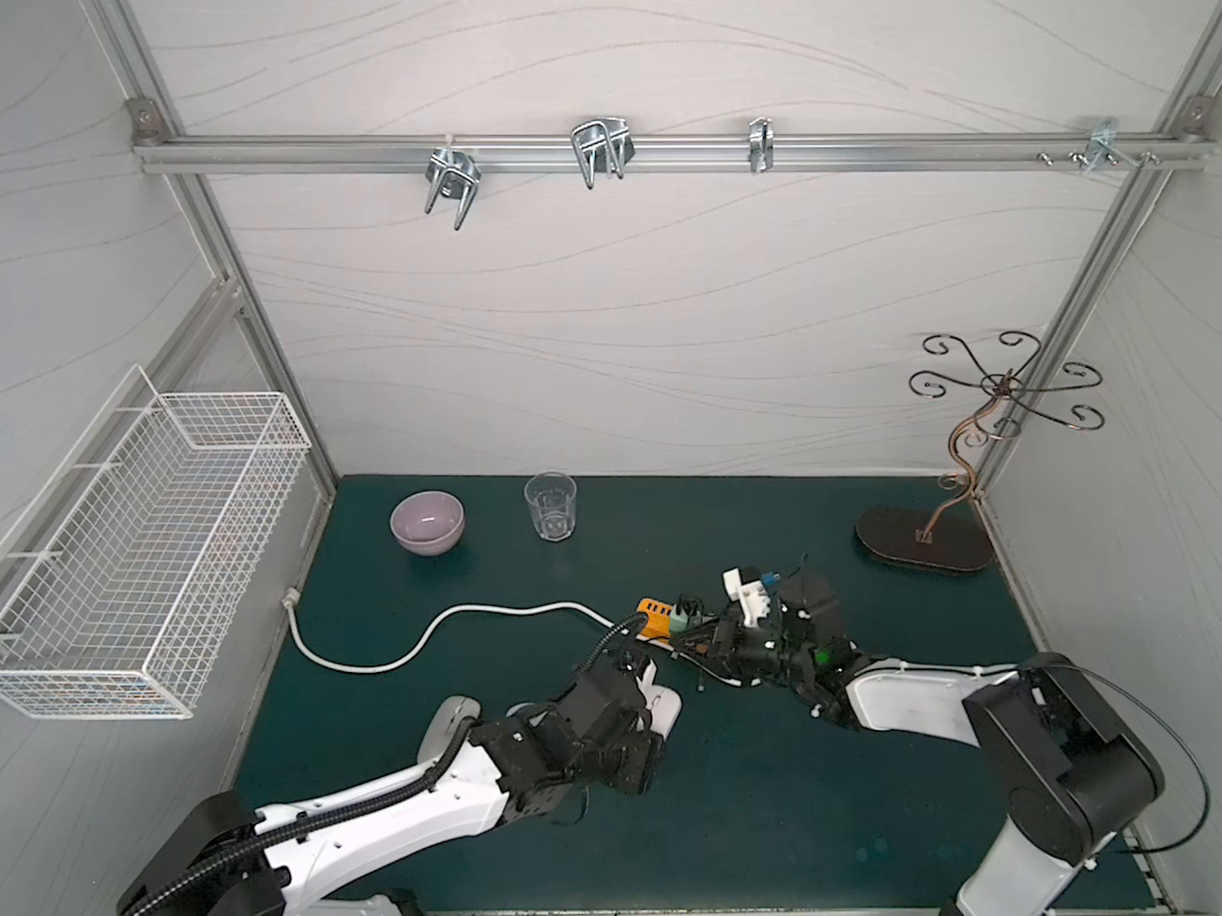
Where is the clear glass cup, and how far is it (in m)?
(552, 496), 1.160 m
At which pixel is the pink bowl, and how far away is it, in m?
(429, 524), 1.130 m
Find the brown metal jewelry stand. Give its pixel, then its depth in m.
(957, 533), 1.118 m
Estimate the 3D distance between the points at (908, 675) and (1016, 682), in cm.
11.2
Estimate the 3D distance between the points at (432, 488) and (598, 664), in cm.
61.9
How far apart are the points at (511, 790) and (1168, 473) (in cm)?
87.0
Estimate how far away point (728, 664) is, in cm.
81.3
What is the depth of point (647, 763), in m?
0.721
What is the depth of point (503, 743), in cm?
58.9
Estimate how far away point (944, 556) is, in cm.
110.2
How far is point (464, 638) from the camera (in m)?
1.033
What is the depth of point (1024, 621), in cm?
106.4
